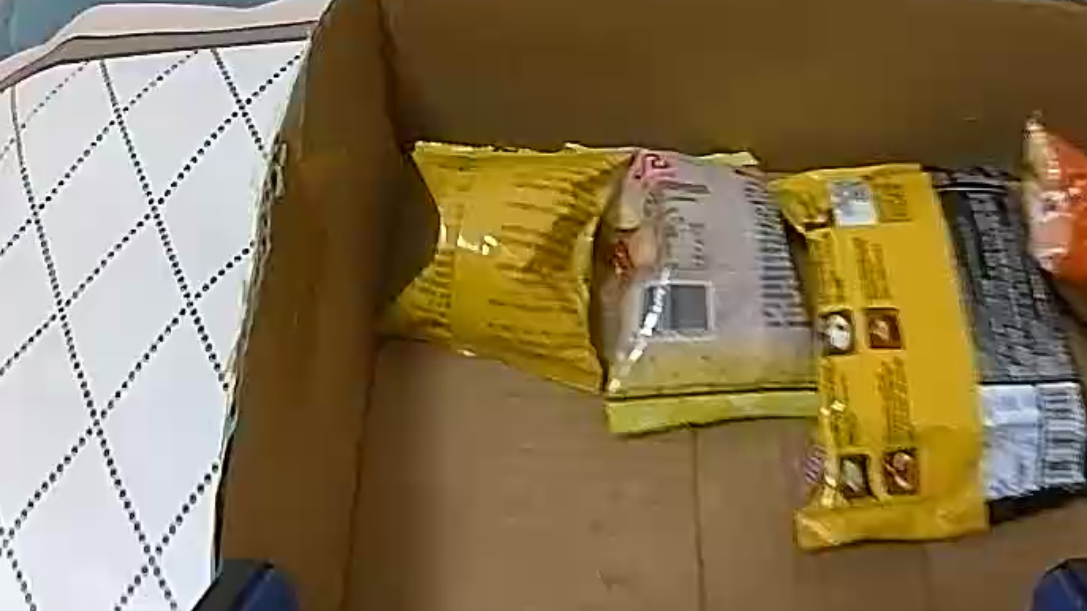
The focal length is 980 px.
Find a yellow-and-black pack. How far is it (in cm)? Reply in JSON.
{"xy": [924, 355], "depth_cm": 32.7}
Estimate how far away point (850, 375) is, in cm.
32.5
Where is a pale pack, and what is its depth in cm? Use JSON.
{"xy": [701, 293], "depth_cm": 33.3}
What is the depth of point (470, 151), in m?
0.356
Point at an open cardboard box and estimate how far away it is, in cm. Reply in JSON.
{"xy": [296, 325], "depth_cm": 26.5}
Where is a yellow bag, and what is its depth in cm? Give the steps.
Position in the image: (494, 263)
Edge pixels: (493, 358), (519, 149)
Size in the image = sqrt((519 - 493)^2 + (358 - 149)^2) = 211 px
Real size: about 7.6 cm
Distance from the camera = focal length * real size / size in the image = 980 * 7.6 / 211 = 35.3 cm
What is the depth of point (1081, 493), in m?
0.325
